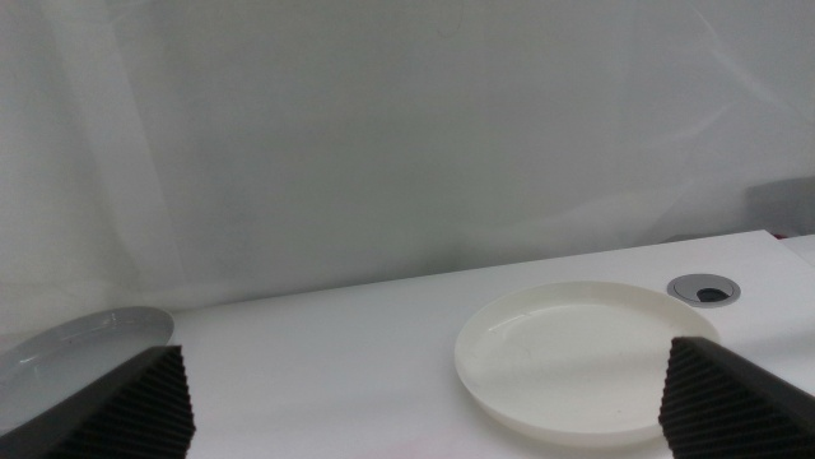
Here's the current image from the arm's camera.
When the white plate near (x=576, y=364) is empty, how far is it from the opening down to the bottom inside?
0.015 m

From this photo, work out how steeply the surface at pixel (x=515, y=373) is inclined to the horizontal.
1°

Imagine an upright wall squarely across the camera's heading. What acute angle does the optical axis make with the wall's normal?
21°

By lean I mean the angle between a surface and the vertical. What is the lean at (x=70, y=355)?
88°

